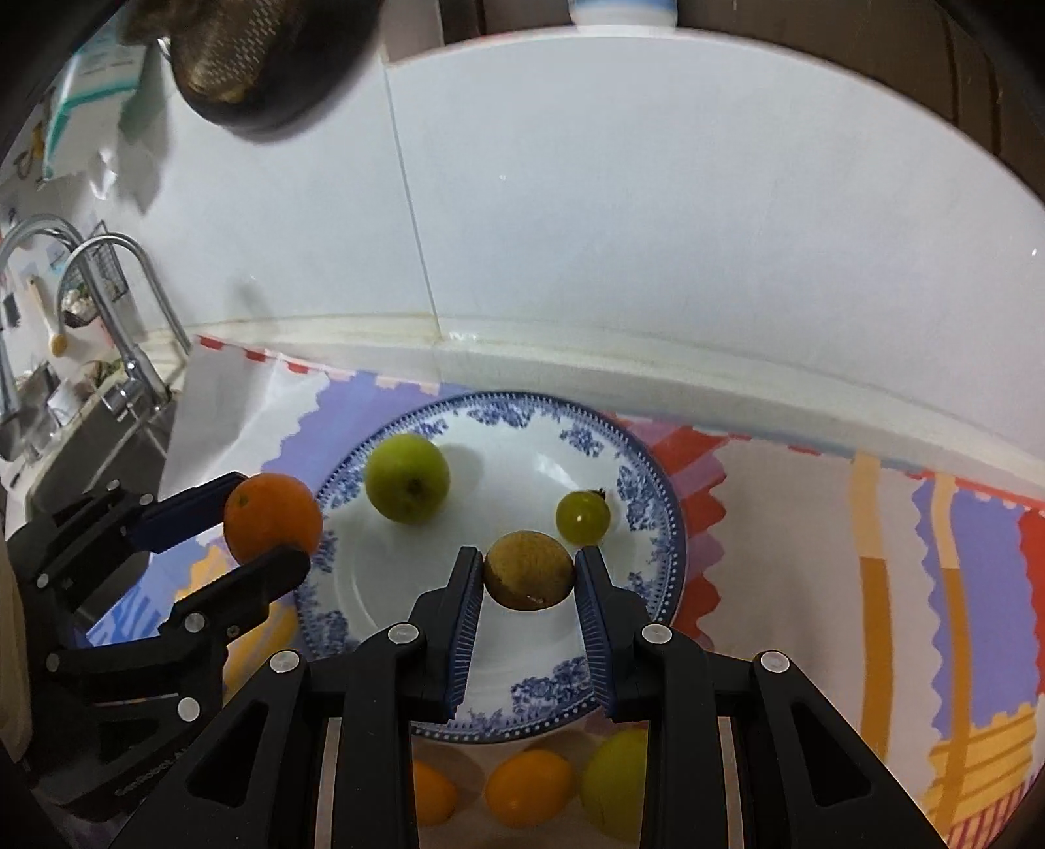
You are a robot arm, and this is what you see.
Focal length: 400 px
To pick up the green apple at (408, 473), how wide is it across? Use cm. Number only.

4.8

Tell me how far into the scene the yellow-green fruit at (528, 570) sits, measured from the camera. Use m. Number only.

0.114

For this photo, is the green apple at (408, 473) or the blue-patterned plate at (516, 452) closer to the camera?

green apple

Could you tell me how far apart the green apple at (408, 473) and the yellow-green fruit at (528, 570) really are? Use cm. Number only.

11.2

